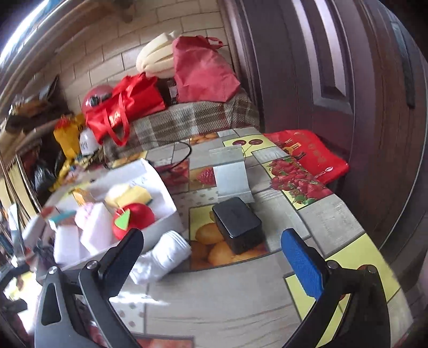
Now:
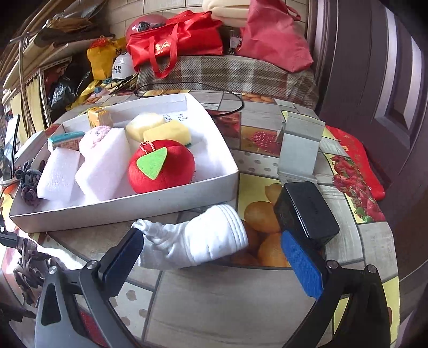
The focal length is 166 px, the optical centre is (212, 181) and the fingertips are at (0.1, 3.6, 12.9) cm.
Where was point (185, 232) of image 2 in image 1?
[153, 254]
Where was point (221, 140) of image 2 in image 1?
[167, 192]
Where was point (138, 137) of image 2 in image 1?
[115, 205]
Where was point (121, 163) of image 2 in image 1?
[108, 226]
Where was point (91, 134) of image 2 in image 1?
[81, 211]
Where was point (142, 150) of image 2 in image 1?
[117, 214]
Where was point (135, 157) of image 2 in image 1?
[114, 219]
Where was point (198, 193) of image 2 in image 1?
[158, 231]
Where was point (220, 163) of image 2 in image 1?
[172, 208]
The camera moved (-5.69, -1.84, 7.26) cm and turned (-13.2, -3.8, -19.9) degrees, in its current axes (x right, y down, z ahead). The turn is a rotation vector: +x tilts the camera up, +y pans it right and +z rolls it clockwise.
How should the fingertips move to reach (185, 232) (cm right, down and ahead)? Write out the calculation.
Same point in image 1: (153, 254)
Lens distortion: too large to triangulate
Estimated depth: about 11.5 cm
Right of the camera = (x - centre x) * depth / focal length = (185 - 212) * 11.5 / 166 = -1.9 cm
Down from the camera = (y - centre y) * depth / focal length = (232 - 181) * 11.5 / 166 = 3.5 cm
Offset = (right, down, depth) - fingertips = (-1.9, 3.5, 11.5) - (0.1, 3.6, 12.9) = (-2.0, -0.1, -1.4) cm
Between the fingers? maybe
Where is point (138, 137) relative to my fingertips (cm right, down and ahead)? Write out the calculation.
Same point in image 1: (115, 205)
Lens distortion: too large to triangulate
Estimated depth: about 22.4 cm
Right of the camera: about -11.0 cm
Down from the camera: about -6.5 cm
Offset = (right, down, depth) - fingertips = (-11.0, -6.5, 22.4) - (0.1, 3.6, 12.9) = (-11.1, -10.1, 9.5) cm
Between the fingers? no
